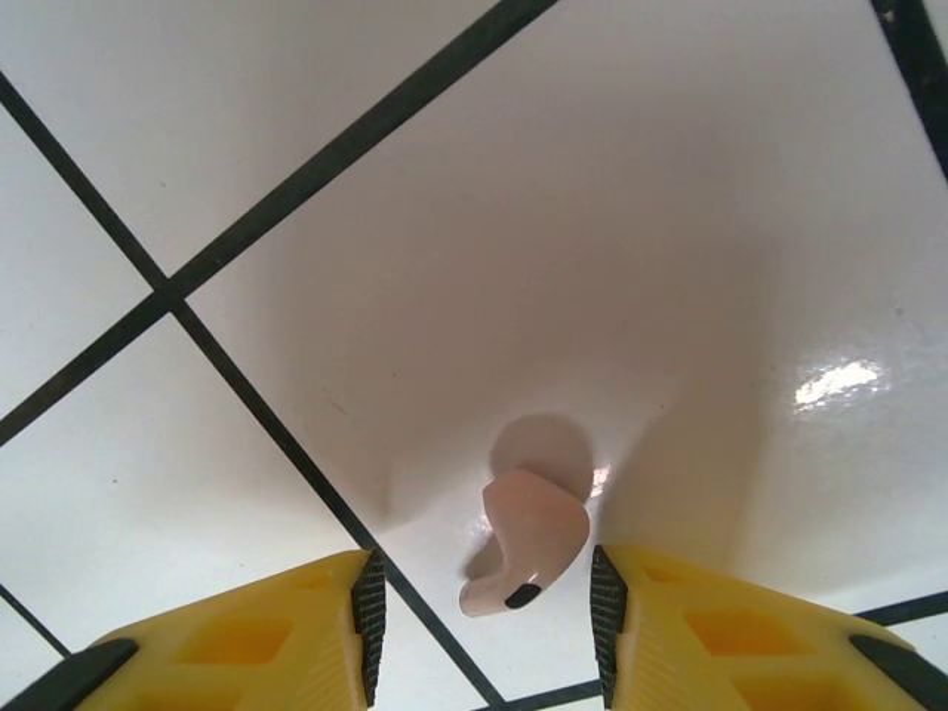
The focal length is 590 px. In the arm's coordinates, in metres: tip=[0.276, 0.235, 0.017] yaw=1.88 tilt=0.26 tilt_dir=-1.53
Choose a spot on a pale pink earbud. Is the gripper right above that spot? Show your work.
Pale pink earbud: at (526, 541)
Spot straight below the gripper: (486, 577)
Error right in the image ≈ 0.007 m
Error up in the image ≈ 0.009 m
Image right, in the arm's axes = (cos(yaw), sin(yaw)) = (cos(1.88), sin(1.88)) = (-0.304, 0.953)
Image up, in the arm's axes = (-sin(yaw), cos(yaw)) = (-0.953, -0.304)
Move = error right · image right + error up · image up = 0.007 · (-0.304, 0.953) + 0.009 · (-0.953, -0.304) = (-0.011, 0.004) m
Goal = tip + move = (0.276, 0.235) + (-0.011, 0.004) = (0.265, 0.239) m
Distance to move = √((-0.011)² + 0.004²) = 0.012 m
Lined up (within 0.02 m)? 0.012 < 0.02, so yes
